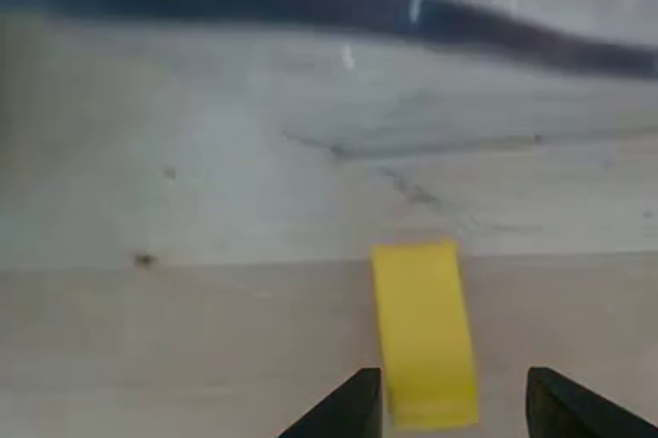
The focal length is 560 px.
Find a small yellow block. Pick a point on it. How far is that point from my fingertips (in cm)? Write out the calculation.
Where the fingertips would meet: pixel (452, 386), depth: about 11.0 cm
Small yellow block: pixel (428, 368), depth: about 10.6 cm
Ahead = object depth - fingertip depth = 10.6 - 11.0 = -0.4 cm
Right of the fingertips: about -0.5 cm
Down from the fingertips: about -0.4 cm
Distance = sqrt(ahead^2 + right^2 + down^2) = sqrt((-0.4)^2 + (-0.5)^2 + (-0.4)^2) = 0.8 cm
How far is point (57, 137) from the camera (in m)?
0.122
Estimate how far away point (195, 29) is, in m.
0.120
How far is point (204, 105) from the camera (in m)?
0.122
